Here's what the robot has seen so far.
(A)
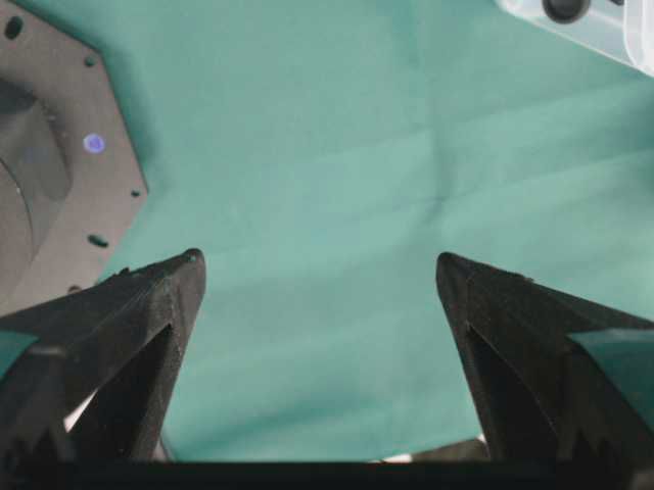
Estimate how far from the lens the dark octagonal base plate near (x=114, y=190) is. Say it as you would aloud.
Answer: Thirty-nine centimetres.
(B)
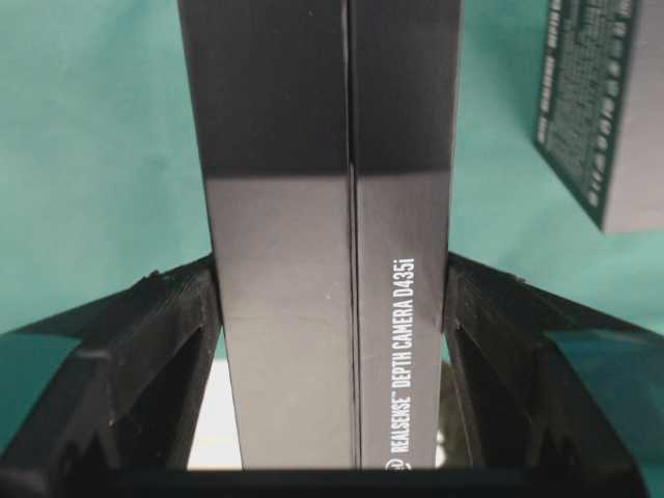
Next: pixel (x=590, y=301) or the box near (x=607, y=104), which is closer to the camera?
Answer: The box near (x=607, y=104).
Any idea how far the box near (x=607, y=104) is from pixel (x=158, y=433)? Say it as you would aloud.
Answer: Twenty-three centimetres.
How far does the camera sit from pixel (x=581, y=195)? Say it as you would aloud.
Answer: Thirty centimetres.
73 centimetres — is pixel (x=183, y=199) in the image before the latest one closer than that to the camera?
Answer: Yes.
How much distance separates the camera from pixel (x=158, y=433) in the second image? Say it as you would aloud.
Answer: Thirteen centimetres.
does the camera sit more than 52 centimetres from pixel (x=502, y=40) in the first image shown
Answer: No.
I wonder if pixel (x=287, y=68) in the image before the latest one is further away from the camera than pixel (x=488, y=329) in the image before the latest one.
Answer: Yes.
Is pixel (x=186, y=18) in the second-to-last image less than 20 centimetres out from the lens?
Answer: No.
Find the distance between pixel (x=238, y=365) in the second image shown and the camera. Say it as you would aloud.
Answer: Sixteen centimetres.
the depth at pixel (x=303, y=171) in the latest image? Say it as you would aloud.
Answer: Fourteen centimetres.
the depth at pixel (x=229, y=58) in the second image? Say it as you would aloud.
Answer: Thirteen centimetres.
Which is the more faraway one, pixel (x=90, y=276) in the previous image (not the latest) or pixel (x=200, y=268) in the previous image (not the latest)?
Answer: Pixel (x=90, y=276) in the previous image (not the latest).
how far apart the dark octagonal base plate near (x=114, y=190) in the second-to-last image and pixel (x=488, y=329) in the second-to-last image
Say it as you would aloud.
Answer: Thirty-one centimetres.
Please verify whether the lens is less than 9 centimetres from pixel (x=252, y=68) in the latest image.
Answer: No.
